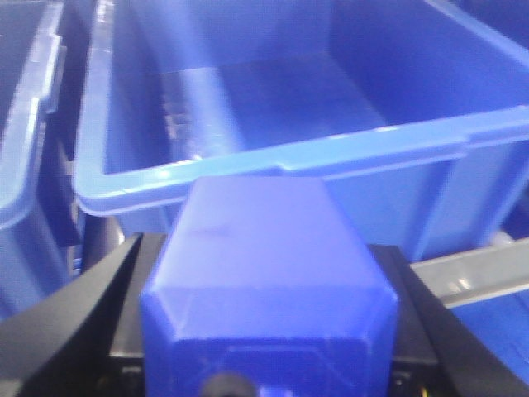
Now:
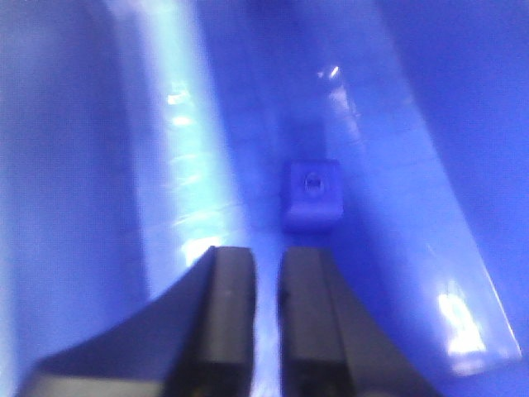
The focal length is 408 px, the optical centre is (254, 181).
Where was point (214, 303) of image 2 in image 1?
on the gripper
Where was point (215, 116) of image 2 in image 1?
[228, 115]
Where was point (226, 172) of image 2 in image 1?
[236, 142]
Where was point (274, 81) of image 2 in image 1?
[272, 98]
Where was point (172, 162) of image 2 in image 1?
[196, 138]
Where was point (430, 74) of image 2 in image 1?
[378, 75]
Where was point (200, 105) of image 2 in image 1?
[218, 110]
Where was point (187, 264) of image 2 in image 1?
[205, 188]
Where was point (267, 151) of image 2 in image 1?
[267, 131]
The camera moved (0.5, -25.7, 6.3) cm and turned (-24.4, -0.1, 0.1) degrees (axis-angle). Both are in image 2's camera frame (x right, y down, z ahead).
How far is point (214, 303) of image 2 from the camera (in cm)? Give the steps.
Same point in image 1: it moves with the camera, so can't triangulate
Estimated depth: about 8.5 cm
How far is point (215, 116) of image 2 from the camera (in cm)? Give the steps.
Same point in image 1: (228, 115)
Lens distortion: small
Corrected for the turn = (228, 115) rotated by (24.4, 0.1, -0.1) degrees = (224, -90)
Parallax in y = -90 - 116 = -206 px
Pixels from centre = -90 - 181 = -271 px
Depth = (focal length * move down - pixels from centre * move ahead) / parallax = (408 * (-25.7) - (-271) * 6.3) / (-206) = (-10485.6 - (-1707.3)) / (-206) = -8778.3 / (-206) = 42.6 cm
